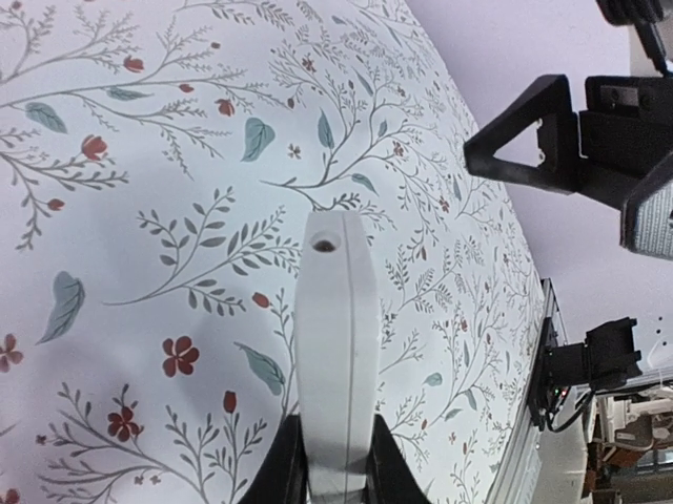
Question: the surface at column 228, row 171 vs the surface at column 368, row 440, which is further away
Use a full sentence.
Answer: In this photo, of the surface at column 228, row 171 and the surface at column 368, row 440, the more distant one is the surface at column 228, row 171.

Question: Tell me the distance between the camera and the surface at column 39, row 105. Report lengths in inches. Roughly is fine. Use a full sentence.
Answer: The surface at column 39, row 105 has a depth from the camera of 4 inches.

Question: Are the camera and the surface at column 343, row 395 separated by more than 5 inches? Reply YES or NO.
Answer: NO

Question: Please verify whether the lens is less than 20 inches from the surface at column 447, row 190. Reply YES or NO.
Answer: YES

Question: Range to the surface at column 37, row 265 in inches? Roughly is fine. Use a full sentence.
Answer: The depth of the surface at column 37, row 265 is 4 inches.

